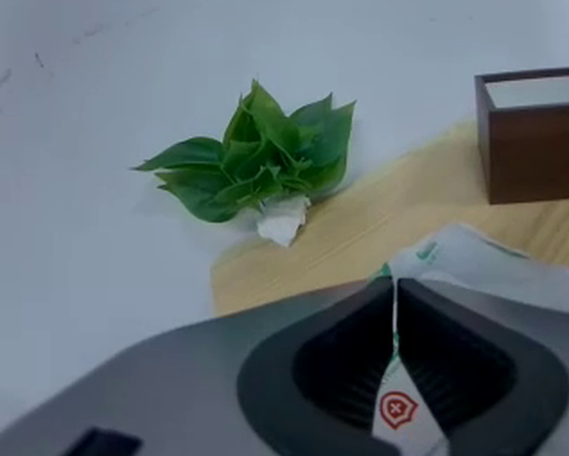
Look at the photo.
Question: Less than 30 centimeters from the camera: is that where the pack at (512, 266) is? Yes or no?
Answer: yes

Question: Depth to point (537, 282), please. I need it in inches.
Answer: I'd say 4.4 inches.

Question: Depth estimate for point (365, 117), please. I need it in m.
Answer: Depth: 0.306 meters.

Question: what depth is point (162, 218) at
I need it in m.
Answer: Looks like 0.317 meters.

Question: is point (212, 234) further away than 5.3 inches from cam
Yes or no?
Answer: yes

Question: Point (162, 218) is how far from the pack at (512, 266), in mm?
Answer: I'd say 325 millimeters.

